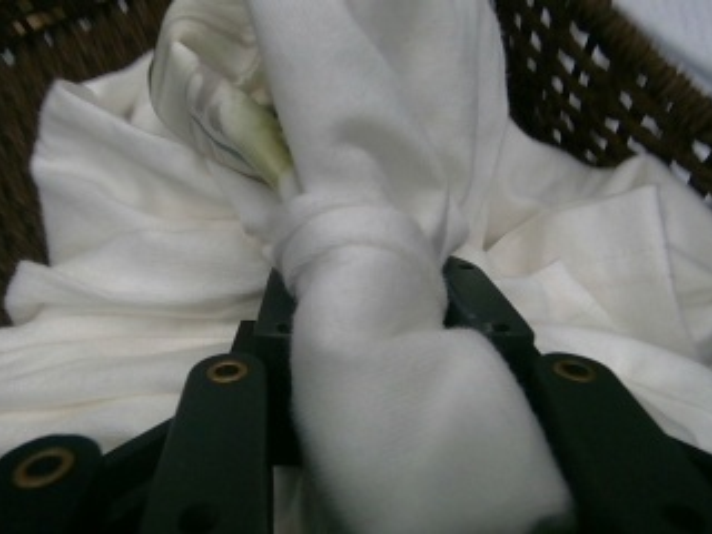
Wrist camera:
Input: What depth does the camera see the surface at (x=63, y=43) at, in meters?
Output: 0.229 m
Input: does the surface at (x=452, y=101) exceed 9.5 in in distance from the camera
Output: no
